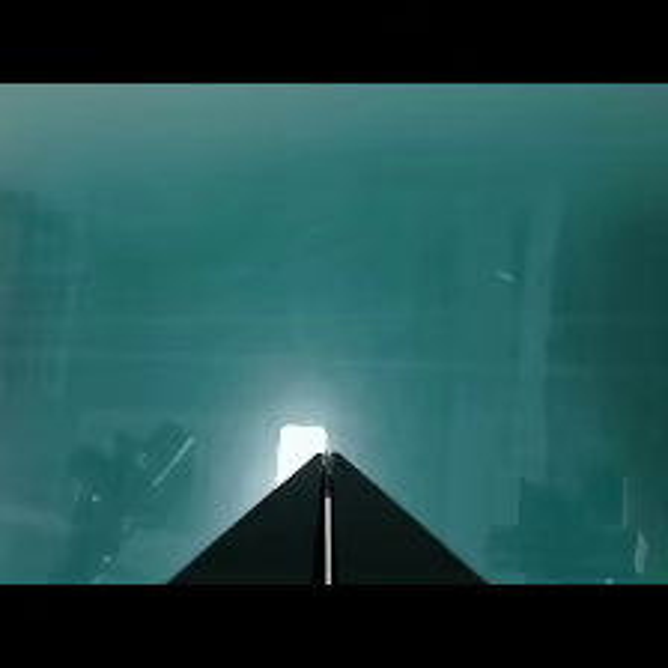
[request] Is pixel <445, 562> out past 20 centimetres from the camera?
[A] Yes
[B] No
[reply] [B] No
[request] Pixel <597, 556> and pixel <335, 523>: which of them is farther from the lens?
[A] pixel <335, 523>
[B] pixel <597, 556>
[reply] [B] pixel <597, 556>
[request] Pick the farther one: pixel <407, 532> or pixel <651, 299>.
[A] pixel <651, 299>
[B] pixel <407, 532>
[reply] [A] pixel <651, 299>
